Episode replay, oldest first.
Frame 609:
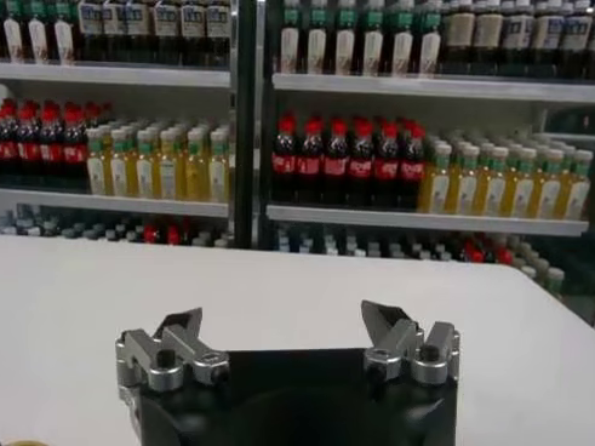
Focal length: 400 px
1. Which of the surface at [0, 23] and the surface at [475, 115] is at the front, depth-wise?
surface at [0, 23]
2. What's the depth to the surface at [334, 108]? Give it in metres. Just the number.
1.36
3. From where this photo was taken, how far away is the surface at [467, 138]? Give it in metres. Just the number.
1.24
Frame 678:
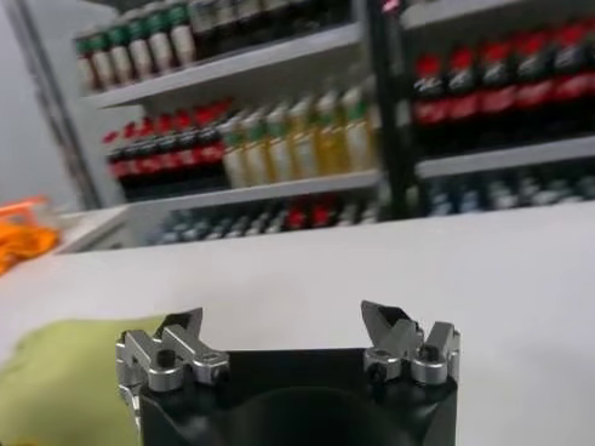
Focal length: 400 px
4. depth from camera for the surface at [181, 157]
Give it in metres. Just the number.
1.21
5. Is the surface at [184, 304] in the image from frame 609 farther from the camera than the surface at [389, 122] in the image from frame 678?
No.
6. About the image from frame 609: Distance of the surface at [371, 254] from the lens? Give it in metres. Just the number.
1.24
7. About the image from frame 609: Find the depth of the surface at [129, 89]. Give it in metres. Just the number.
1.35
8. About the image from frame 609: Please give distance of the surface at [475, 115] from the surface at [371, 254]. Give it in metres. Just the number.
0.60
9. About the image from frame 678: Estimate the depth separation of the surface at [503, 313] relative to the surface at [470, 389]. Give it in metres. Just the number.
0.07
